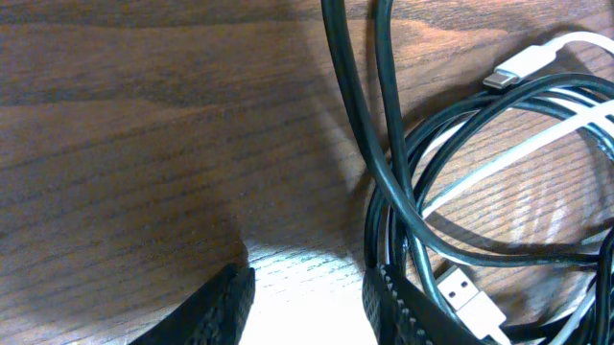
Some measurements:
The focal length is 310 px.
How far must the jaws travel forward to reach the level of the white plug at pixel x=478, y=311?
Around 1.1 cm.

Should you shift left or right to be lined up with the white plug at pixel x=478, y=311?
Right.

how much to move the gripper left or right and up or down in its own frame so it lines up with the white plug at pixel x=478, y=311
Right: 6.5 cm, down: 2.6 cm.

